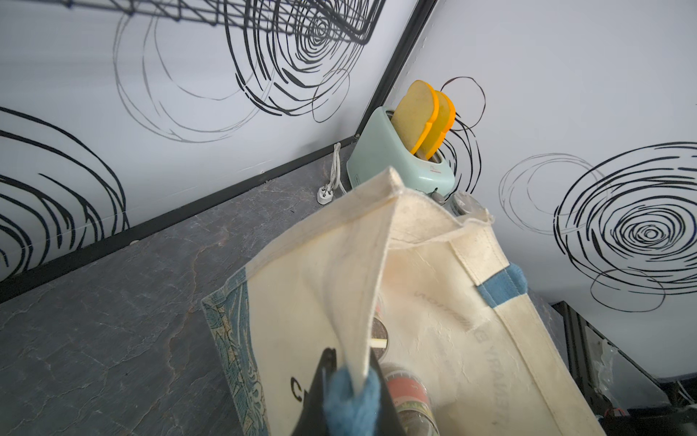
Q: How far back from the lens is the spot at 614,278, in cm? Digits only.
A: 58.5
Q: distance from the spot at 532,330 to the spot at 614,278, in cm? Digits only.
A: 53.7
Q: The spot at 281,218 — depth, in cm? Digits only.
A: 43.9
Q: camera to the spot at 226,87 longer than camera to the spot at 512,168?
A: No.
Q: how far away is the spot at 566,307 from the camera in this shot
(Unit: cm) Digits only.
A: 65.5
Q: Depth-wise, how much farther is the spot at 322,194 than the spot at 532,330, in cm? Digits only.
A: 23.1
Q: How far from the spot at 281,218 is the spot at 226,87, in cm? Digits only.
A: 20.3
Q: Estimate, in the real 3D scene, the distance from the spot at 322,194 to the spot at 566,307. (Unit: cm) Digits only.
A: 71.3
